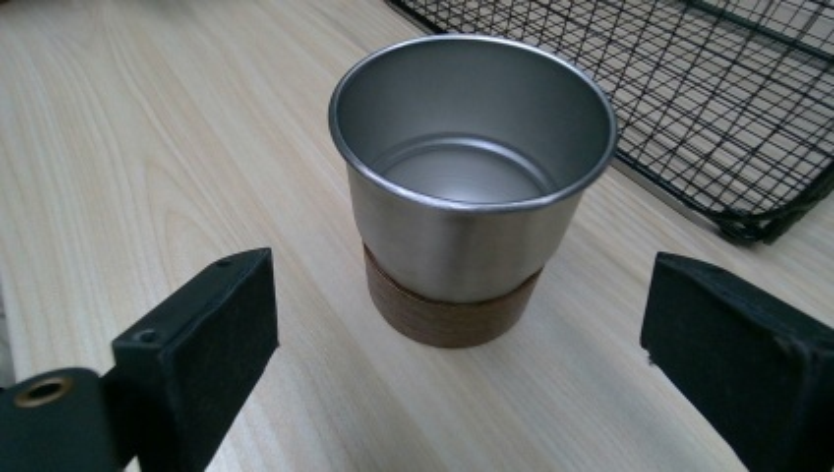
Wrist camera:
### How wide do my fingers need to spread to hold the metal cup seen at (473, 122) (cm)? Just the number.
7.3

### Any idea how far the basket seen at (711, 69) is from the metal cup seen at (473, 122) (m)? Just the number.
0.225

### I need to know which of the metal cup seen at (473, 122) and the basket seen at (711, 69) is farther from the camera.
basket

